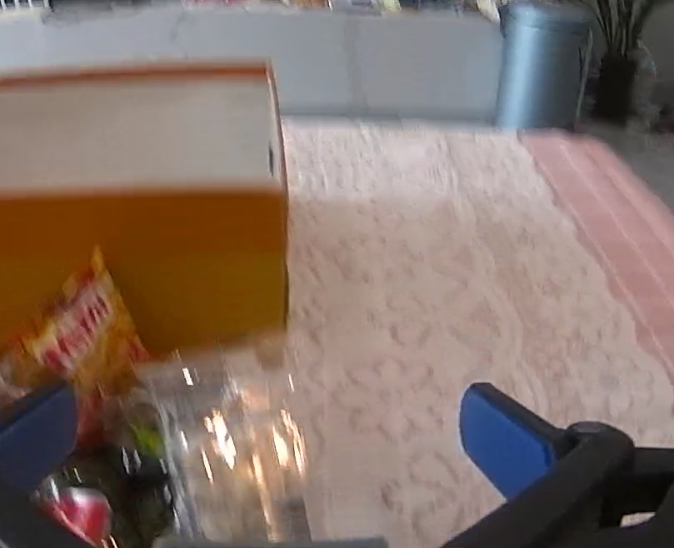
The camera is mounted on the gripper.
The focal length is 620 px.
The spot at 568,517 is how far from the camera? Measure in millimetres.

approx. 72 mm

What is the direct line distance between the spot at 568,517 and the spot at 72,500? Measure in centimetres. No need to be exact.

approx. 22 cm

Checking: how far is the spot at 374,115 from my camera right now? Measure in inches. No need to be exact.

approx. 71 in

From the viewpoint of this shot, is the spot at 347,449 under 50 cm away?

yes

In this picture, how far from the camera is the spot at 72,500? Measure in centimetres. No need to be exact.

approx. 23 cm

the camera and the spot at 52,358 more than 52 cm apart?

no

